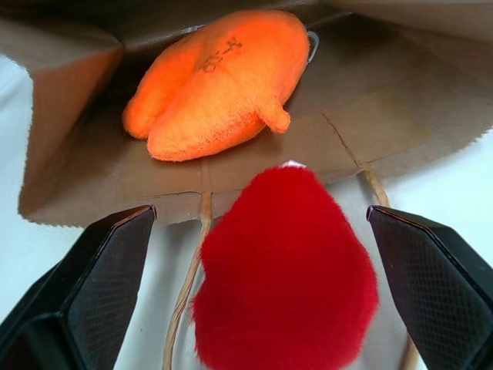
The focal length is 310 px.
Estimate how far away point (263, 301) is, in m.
0.087
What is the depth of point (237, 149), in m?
0.166
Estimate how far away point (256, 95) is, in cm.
14.0
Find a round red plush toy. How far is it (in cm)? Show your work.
Position in the image: (286, 266)
Opposite edges: (202, 266), (373, 266)
Size in pixels = 373 - 202 = 171 px
Actual size: about 5.4 cm
Depth = focal length * actual size / size in pixels = 310 * 5.4 / 171 = 9.8 cm
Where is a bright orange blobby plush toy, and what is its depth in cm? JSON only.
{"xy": [216, 81], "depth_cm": 14.5}
